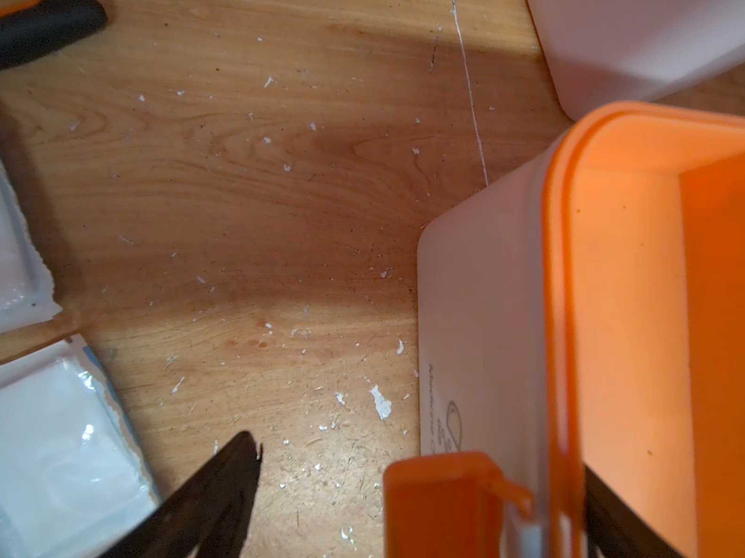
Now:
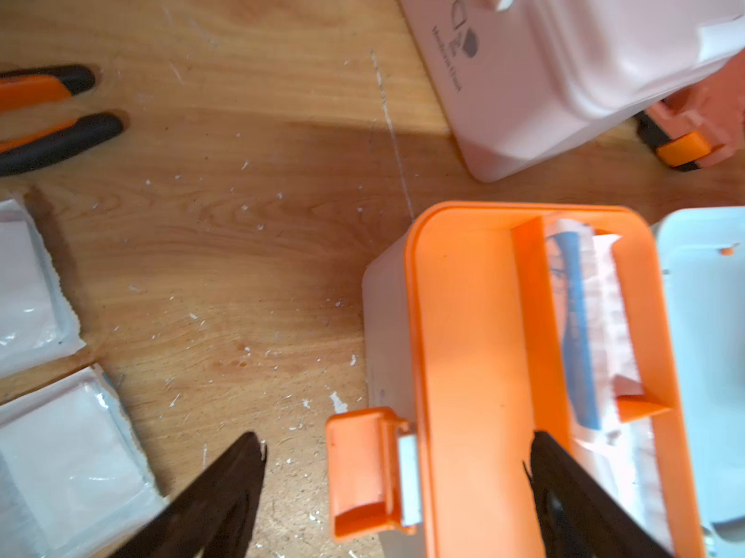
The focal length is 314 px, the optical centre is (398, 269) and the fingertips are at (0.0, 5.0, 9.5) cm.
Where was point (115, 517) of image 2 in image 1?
[106, 522]
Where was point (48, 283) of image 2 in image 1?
[14, 227]
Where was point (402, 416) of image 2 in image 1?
[515, 480]
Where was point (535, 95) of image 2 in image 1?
out of view
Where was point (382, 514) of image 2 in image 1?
out of view
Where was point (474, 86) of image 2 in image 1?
out of view
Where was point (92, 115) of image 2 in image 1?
out of view
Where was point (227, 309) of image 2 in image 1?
[244, 273]
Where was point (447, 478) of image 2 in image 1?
out of view
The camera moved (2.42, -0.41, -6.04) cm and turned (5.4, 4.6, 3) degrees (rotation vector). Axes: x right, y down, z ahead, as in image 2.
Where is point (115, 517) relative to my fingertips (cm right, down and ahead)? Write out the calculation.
In image 1: (106, 522)
Lens distortion: small
Corrected for the turn = (106, 522) rotated by (-5.4, -4.6, -3) degrees = (41, 621)
Shift in y = 621 - 517 = 104 px
Pixels from centre = 621 - 269 = 352 px
Depth = (focal length * move down - pixels from centre * move ahead) / shift = (314 * (-0.41) - 352 * (-6.04)) / 104 = (-128.74 - (-2126.08)) / 104 = 1997.34 / 104 = 19.2 cm
Right of the camera ≈ -17.4 cm
Down from the camera ≈ 14.2 cm
Offset = (right, down, depth) - fingertips = (-17.4, 14.2, 19.2) - (0.0, 5.0, 9.5) = (-17.4, 9.2, 9.7) cm
Would closing now pinch that exact spot? no
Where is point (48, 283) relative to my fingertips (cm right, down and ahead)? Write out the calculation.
In image 1: (14, 227)
Lens distortion: small
Corrected for the turn = (14, 227) rotated by (-5.4, -4.6, -3) degrees = (-55, 277)
Shift in x = -55 - 48 = -103 px
Pixels from centre = -55 - 398 = -453 px
Depth = (focal length * move right - pixels from centre * move ahead) / shift = (314 * 2.42 - (-453) * (-6.04)) / (-103) = (759.88 - 2736.12) / (-103) = -1976.24 / (-103) = 19.2 cm
Right of the camera = (x - centre x) * depth / focal length = (48 - 398) * 19.2 / 314 = -21.4 cm
Down from the camera = (y - centre y) * depth / focal length = (283 - 269) * 19.2 / 314 = 0.9 cm
Offset = (right, down, depth) - fingertips = (-21.4, 0.9, 19.2) - (0.0, 5.0, 9.5) = (-21.4, -4.1, 9.7) cm
Would closing now pinch that exact spot? no
